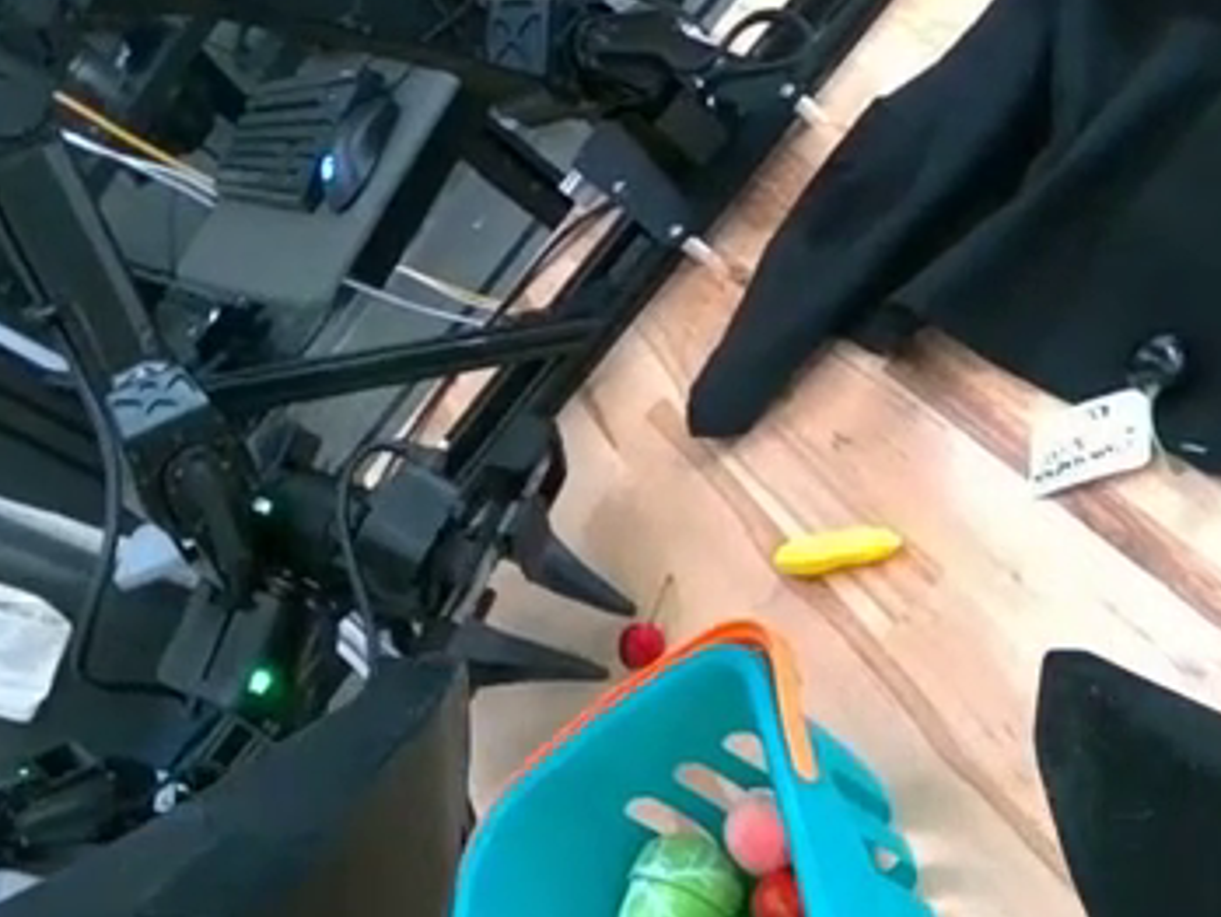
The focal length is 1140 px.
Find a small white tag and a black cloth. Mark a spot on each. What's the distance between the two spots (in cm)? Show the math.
Small white tag: pixel (1100, 435), depth ≈ 43.4 cm
Black cloth: pixel (1061, 208), depth ≈ 46.8 cm
Gap in the image plane ≈ 9.6 cm
Depth gap = 46.8 - 43.4 = 3.4 cm
Total distance = √(gap in the image plane² + depth gap²) = √(9.6² + 3.4²) = 10.2 cm
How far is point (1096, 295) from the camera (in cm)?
46.1
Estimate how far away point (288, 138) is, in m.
1.297
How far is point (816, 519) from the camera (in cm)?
53.1
